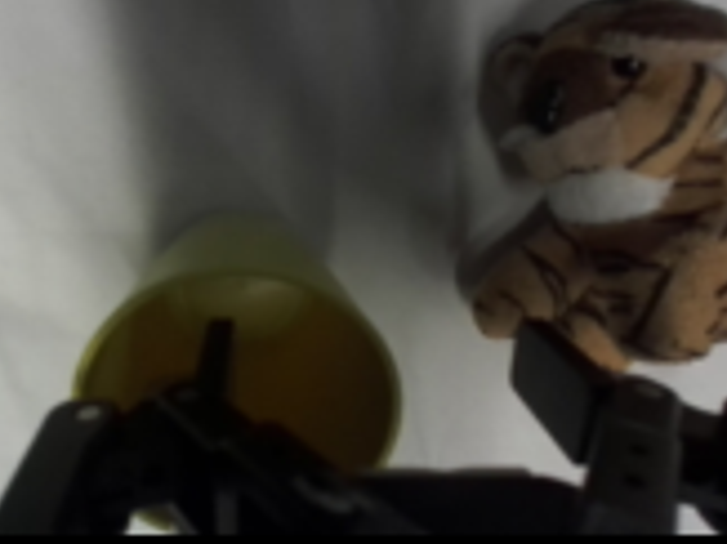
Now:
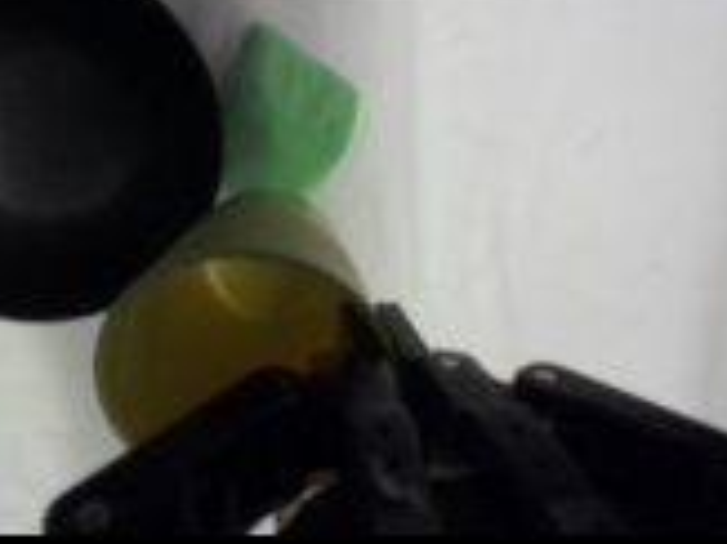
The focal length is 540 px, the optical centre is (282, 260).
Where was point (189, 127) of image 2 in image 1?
out of view
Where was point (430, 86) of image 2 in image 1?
out of view
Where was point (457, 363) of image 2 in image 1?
on the gripper
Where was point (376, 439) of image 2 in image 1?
on the gripper
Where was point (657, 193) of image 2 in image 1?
out of view
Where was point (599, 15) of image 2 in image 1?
out of view
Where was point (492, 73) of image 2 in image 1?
out of view
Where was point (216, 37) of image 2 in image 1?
out of view
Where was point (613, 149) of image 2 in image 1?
out of view
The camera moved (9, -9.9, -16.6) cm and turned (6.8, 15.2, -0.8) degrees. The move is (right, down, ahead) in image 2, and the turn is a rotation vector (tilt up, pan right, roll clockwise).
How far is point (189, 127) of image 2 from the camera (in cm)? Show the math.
Match in image 1: out of view, so can't triangulate
Depth: about 28.9 cm
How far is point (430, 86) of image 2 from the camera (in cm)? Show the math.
Match in image 1: out of view, so can't triangulate
Depth: about 37.0 cm
